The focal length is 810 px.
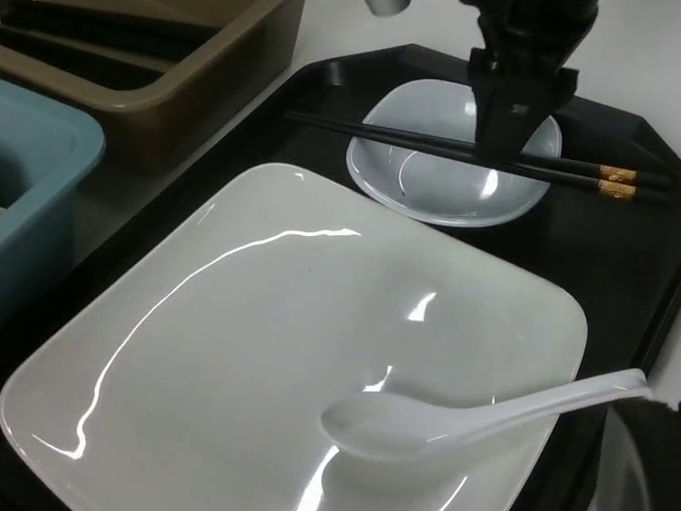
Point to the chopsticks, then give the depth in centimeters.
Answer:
[402, 139], 50.0 centimeters

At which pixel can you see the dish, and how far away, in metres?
[439, 193], 0.515 metres

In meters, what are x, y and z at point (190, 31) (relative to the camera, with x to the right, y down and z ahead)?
(-0.117, -0.175, 0.639)

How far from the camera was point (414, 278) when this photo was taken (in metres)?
0.472

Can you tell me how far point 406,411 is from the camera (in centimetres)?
40.5

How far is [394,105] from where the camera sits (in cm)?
53.9

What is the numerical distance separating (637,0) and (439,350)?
0.408 m

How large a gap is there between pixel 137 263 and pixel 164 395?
0.099 metres

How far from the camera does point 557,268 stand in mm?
480

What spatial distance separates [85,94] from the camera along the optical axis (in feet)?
1.508

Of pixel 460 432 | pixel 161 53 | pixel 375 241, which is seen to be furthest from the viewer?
pixel 161 53

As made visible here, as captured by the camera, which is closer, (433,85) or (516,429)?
(516,429)

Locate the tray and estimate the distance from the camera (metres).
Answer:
(638, 253), 0.486 metres

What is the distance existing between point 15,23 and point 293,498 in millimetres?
474

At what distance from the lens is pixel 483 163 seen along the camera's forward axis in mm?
484

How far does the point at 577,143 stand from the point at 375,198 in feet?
0.473

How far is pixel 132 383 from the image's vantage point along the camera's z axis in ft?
1.385

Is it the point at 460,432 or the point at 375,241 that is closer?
the point at 460,432

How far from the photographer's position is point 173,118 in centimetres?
50.0

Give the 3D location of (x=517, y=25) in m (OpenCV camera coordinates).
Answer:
(0.086, -0.112, 0.397)
